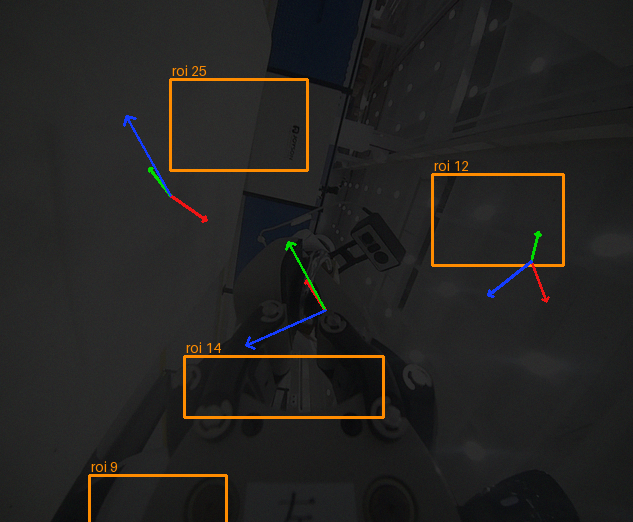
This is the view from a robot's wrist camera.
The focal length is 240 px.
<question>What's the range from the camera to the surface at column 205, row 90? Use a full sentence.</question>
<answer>From the look of it, the surface at column 205, row 90 is 0.28 meters from the camera.</answer>
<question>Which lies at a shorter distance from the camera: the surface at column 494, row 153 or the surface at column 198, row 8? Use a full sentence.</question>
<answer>In the comparison between the surface at column 494, row 153 and the surface at column 198, row 8, the closer to the camera is the surface at column 198, row 8.</answer>
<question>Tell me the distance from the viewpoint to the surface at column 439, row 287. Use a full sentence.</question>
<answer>The depth at the surface at column 439, row 287 is 5.21 meters.</answer>
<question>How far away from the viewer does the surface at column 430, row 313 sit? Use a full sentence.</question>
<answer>The distance from the camera to the surface at column 430, row 313 is 5.36 meters.</answer>
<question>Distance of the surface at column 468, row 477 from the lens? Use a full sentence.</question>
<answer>The distance from the camera to the surface at column 468, row 477 comes out to 4.31 meters.</answer>
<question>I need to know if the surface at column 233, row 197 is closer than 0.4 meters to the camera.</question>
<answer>No</answer>
